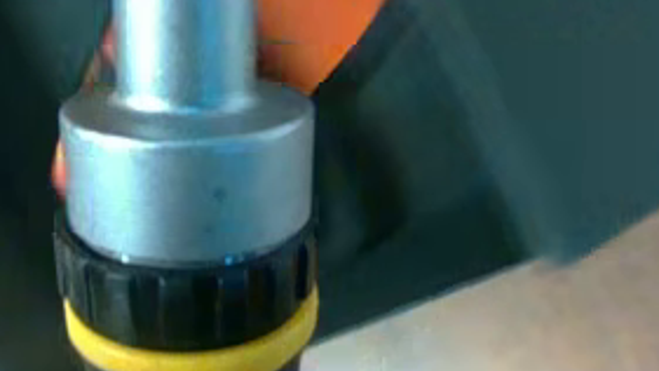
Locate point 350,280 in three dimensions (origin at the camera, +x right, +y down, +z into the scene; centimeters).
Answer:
(0.7, 3.6, 29.8)

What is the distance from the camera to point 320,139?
0.308 metres

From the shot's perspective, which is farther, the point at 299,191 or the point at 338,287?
the point at 338,287

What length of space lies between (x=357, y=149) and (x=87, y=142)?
244 millimetres

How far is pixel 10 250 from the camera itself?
29.1cm

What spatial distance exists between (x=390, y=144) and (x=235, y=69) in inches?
9.44

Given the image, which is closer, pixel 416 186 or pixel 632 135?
pixel 632 135

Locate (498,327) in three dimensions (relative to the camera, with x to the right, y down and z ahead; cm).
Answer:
(6.7, 5.8, 32.8)

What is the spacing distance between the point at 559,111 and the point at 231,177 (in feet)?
0.599

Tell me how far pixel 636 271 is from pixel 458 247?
8.6 centimetres

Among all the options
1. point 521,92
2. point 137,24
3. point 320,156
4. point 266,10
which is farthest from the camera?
point 320,156

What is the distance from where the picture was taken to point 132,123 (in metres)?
0.067

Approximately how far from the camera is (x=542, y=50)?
0.230 meters

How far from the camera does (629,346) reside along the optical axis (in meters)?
0.328

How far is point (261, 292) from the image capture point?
0.234ft

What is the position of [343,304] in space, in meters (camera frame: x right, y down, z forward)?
(0.004, 0.043, 0.284)

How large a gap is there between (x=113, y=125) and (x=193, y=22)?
0.46 inches

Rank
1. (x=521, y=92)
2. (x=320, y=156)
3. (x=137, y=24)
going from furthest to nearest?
(x=320, y=156), (x=521, y=92), (x=137, y=24)

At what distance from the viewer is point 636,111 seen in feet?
0.797

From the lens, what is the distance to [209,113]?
0.069 metres

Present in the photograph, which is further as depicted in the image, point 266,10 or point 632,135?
point 266,10

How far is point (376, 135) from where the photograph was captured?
30.7cm
